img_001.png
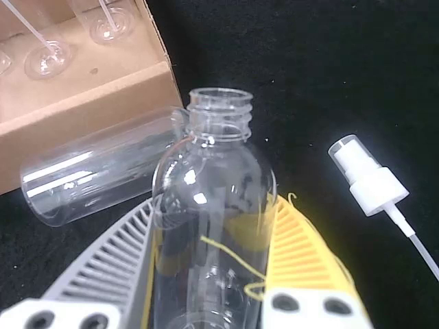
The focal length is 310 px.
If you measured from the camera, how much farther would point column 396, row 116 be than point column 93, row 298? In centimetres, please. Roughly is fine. 12
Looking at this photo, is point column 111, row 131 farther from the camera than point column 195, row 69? No.
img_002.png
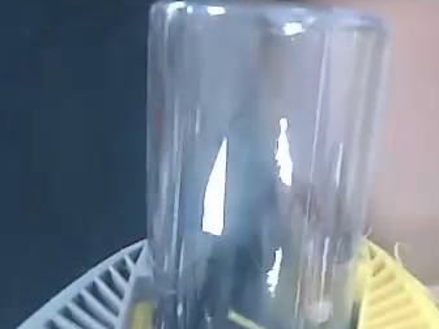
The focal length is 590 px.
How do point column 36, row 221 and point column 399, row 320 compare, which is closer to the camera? point column 399, row 320
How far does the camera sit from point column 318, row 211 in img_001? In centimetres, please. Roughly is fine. 18
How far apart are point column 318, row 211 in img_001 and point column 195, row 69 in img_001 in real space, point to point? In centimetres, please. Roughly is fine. 14
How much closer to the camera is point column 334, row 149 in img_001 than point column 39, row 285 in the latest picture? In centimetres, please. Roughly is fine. 15
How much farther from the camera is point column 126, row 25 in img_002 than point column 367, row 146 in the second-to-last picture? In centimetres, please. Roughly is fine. 14
